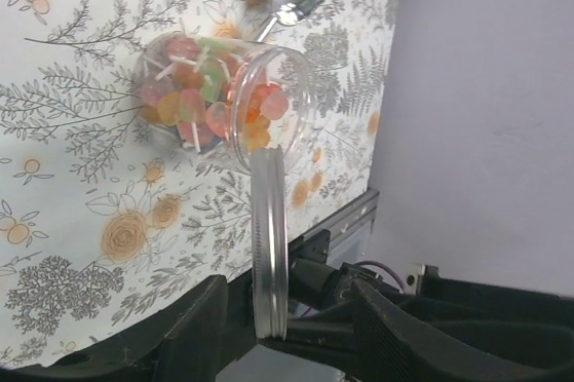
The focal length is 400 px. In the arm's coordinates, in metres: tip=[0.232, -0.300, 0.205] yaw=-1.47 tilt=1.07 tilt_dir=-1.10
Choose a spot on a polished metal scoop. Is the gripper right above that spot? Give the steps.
Polished metal scoop: at (293, 5)
Going straight down, the gripper lands at: (10, 183)
Error right in the image ≈ 0.237 m
Error up in the image ≈ 0.083 m
Image right, in the arm's axes = (cos(yaw), sin(yaw)) = (cos(-1.47), sin(-1.47)) = (0.101, -0.995)
Image up, in the arm's axes = (-sin(yaw), cos(yaw)) = (0.995, 0.101)
Move = error right × image right + error up × image up = 0.237 × (0.101, -0.995) + 0.083 × (0.995, 0.101) = (0.107, -0.227) m
Target = tip + move = (0.232, -0.300) + (0.107, -0.227) = (0.339, -0.527) m
Length of the move = √(0.107² + (-0.227)²) = 0.251 m
Lined up (within 0.02 m)? 0.251 ≥ 0.02, so no
